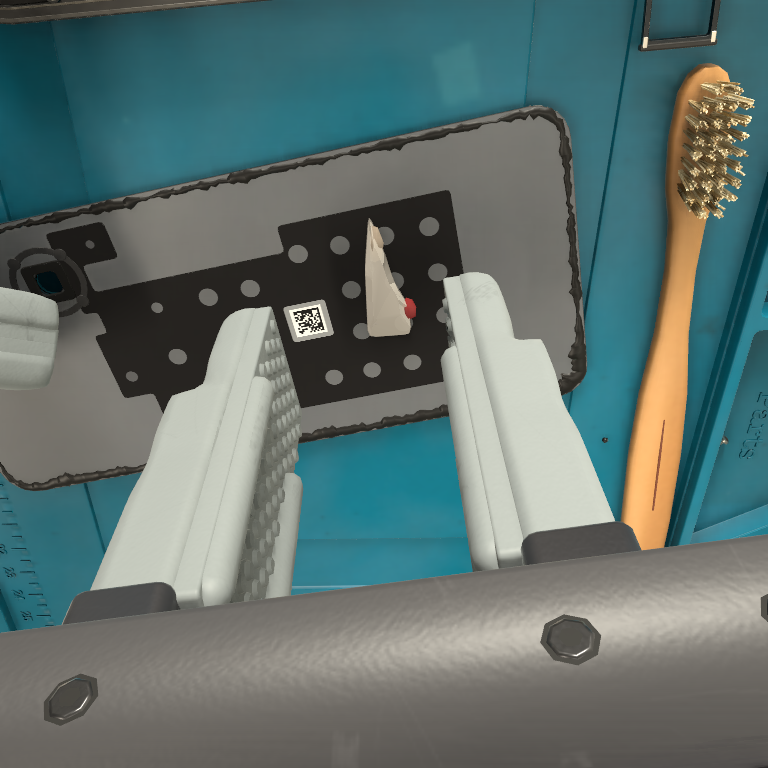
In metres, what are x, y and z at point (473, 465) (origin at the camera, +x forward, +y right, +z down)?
(0.096, 0.012, 0.011)

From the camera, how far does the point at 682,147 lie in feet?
0.505

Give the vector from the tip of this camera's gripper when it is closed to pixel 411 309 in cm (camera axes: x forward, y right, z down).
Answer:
(2.1, 1.0, -1.1)

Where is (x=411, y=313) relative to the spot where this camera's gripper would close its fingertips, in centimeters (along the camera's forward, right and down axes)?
(2.2, 1.0, -1.0)

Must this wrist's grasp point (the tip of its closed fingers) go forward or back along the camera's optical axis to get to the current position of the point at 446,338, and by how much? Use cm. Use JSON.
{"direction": "forward", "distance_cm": 2.7}

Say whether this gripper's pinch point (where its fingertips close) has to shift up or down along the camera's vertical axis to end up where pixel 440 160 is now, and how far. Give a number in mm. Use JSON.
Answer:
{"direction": "up", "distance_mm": 41}

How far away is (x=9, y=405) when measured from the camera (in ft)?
0.620

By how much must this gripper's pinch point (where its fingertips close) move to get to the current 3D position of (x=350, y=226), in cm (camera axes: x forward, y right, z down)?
(1.1, -0.4, -2.9)

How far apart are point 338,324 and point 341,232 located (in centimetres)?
2.4

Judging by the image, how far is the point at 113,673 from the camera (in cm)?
6.4

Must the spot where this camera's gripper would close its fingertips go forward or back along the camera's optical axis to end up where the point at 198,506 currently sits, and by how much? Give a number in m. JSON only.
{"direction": "back", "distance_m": 0.056}

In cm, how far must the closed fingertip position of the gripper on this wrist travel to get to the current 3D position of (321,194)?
3.7

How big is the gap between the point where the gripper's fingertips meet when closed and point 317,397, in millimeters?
40

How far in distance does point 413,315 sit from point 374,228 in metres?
0.024

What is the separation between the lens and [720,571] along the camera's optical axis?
62mm

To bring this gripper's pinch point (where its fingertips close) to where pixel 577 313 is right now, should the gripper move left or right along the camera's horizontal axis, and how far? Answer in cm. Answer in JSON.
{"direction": "right", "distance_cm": 5.1}

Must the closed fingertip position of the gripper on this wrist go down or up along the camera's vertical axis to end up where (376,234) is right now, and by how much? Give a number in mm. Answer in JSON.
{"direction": "up", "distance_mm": 27}

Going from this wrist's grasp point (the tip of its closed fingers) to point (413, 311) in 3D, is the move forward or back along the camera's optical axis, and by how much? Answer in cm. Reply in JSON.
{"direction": "forward", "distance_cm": 2.2}

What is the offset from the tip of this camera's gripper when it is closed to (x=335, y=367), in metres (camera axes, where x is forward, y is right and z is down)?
(0.031, -0.009, 0.003)
